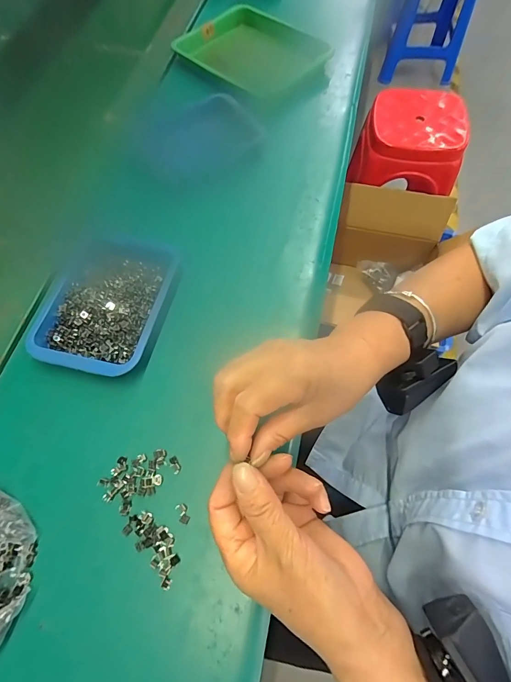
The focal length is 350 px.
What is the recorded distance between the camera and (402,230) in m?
1.071

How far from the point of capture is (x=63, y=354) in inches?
13.03

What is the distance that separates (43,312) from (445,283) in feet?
1.296

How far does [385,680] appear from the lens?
193mm

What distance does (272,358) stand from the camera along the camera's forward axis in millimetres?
229

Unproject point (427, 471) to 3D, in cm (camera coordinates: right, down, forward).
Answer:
(14.2, 10.7, 28.7)

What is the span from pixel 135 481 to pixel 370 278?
1.085 metres

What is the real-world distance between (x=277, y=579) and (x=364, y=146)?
1.083 m

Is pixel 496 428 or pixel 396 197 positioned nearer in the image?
pixel 496 428

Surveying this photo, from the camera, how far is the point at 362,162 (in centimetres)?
100.3

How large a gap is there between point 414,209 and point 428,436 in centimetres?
91.4

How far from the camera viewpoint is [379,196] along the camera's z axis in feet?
3.349

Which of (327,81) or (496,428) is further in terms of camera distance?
(327,81)

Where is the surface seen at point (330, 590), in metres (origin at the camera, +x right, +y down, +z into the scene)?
(0.042, 0.140, 0.195)

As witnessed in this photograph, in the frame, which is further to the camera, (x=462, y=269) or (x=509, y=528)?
(x=462, y=269)

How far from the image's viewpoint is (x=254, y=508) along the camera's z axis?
0.211 metres

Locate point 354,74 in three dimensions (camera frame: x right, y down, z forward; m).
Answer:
(0.154, -0.413, 0.538)

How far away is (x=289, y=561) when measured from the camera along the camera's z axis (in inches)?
7.85

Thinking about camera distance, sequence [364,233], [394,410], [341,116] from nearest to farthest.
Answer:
1. [394,410]
2. [341,116]
3. [364,233]

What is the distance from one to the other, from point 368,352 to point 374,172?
36.98 inches

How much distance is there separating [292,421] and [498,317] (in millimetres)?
199

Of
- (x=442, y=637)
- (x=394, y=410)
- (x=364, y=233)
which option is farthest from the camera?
(x=364, y=233)

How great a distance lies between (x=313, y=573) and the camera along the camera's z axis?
0.197 meters
